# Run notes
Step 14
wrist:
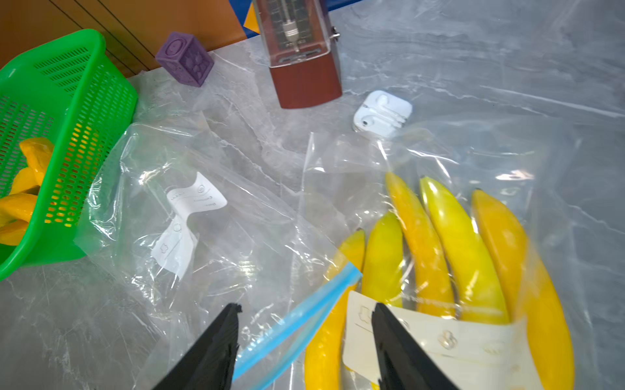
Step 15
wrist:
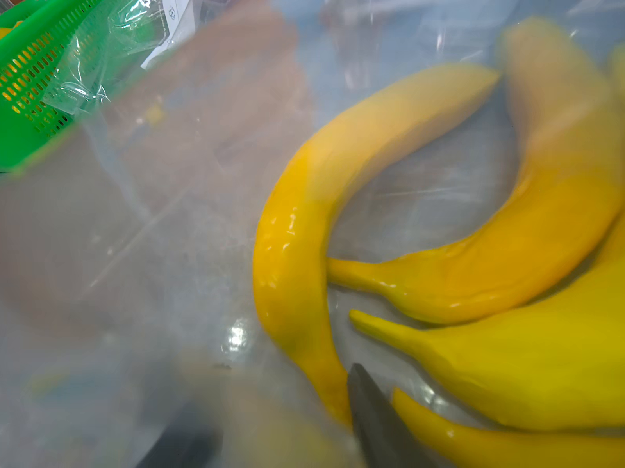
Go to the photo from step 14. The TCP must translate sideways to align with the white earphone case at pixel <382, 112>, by 3.7 in right.
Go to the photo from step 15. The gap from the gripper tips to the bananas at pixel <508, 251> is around 3.6 in.
